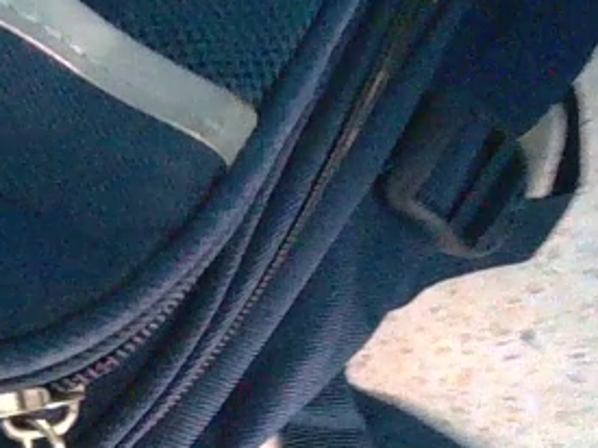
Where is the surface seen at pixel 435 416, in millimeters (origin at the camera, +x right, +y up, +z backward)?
(39, -56, -251)

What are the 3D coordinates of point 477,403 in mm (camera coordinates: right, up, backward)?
(52, -53, -258)

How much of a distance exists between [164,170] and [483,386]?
0.558ft

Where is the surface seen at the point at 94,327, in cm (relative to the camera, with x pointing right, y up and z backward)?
(-2.7, -1.3, -10.8)

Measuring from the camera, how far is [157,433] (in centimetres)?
14.3

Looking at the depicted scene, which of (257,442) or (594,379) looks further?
(594,379)

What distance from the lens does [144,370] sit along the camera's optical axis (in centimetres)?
13.3

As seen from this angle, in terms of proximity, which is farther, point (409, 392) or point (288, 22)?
point (409, 392)

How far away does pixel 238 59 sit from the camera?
0.128 meters

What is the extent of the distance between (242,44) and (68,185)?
0.035 metres

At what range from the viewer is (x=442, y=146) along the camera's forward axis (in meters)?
0.211

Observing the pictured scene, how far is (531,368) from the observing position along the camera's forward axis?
26.8 cm

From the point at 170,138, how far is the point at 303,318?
68 millimetres

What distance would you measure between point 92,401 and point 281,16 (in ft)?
0.216

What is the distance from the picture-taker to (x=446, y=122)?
212mm

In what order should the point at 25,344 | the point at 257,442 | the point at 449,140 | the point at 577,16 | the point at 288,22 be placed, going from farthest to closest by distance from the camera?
the point at 577,16
the point at 449,140
the point at 257,442
the point at 288,22
the point at 25,344

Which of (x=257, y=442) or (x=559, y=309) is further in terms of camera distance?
(x=559, y=309)

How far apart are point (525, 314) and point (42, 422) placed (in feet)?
0.628

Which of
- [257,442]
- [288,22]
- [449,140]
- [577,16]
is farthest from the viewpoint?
[577,16]

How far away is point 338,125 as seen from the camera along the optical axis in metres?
0.173

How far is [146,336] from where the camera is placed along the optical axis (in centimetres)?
12.1

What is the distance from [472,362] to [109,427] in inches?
6.12

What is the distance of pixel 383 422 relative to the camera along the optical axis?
0.238 m
